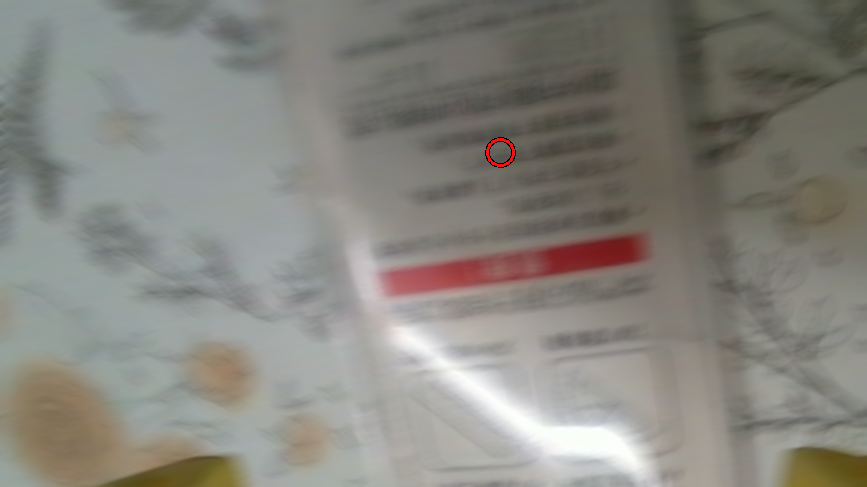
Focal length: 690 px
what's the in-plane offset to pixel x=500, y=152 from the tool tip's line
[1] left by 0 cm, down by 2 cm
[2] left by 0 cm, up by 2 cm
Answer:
2
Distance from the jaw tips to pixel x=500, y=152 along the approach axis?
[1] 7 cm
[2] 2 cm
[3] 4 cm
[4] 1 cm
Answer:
1
